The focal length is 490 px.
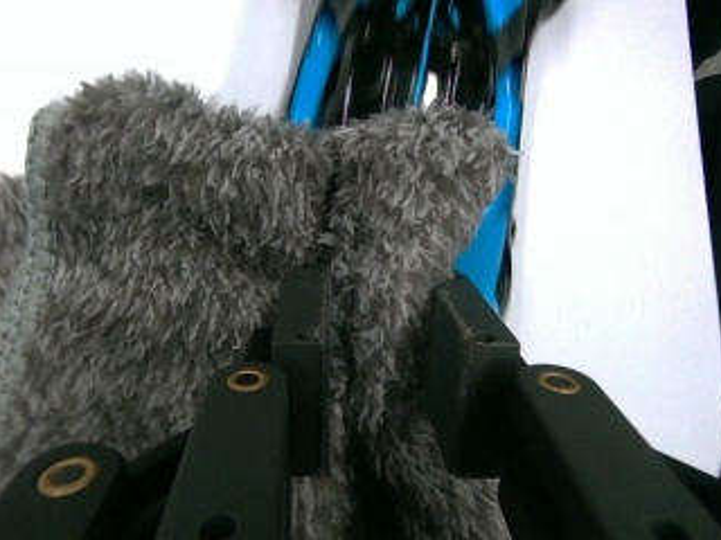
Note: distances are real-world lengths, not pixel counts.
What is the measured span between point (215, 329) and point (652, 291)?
0.134 meters

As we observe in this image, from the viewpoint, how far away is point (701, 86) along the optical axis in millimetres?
321

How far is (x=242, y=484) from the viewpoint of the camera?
0.050 metres

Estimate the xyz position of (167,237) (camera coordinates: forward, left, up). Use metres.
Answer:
(0.092, 0.037, 0.006)

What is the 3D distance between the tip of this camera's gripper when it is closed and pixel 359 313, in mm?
25

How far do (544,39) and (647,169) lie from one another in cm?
5.8

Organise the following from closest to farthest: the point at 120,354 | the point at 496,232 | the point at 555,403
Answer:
the point at 555,403, the point at 120,354, the point at 496,232

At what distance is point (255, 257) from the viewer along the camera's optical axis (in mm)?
94

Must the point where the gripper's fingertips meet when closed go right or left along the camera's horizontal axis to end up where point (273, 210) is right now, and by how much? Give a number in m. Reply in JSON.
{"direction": "left", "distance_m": 0.019}

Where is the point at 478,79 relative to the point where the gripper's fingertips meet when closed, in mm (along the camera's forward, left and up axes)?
(24, -30, 60)

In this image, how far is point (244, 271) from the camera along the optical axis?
0.093m

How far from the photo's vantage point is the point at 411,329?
0.289ft

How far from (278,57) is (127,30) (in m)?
0.051

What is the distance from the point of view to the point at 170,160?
0.307 feet

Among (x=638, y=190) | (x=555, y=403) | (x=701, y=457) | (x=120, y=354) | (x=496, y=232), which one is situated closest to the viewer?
(x=555, y=403)

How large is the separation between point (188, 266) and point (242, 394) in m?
0.036

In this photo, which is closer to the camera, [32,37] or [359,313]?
[359,313]

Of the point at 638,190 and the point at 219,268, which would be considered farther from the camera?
the point at 638,190

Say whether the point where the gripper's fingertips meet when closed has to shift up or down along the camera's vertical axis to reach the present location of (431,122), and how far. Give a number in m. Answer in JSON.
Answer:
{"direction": "up", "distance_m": 0.037}

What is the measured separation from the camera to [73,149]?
3.72 inches

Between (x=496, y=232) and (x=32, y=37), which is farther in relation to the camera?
(x=32, y=37)

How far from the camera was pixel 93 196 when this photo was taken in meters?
0.093

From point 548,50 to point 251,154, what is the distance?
131 mm

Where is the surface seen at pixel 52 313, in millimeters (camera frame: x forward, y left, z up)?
(89, 59, -8)

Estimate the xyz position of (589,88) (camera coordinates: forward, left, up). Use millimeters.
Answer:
(173, -78, 62)

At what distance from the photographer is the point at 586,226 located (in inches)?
6.25

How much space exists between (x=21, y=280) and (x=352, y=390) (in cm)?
6.9
